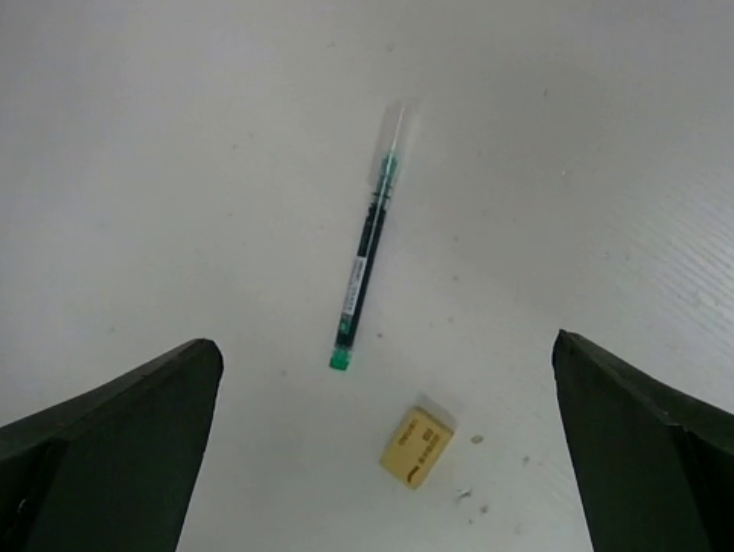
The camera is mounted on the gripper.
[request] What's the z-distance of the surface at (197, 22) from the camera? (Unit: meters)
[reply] The surface at (197, 22) sits about 0.37 meters away.
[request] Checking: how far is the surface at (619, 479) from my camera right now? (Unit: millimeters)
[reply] It's about 102 millimeters away.
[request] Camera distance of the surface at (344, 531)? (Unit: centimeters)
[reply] It's roughly 30 centimeters from the lens.
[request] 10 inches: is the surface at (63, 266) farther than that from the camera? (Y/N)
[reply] Y
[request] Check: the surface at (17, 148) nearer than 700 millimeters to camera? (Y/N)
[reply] Y
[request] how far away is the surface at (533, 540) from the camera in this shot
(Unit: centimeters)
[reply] Around 27 centimeters.
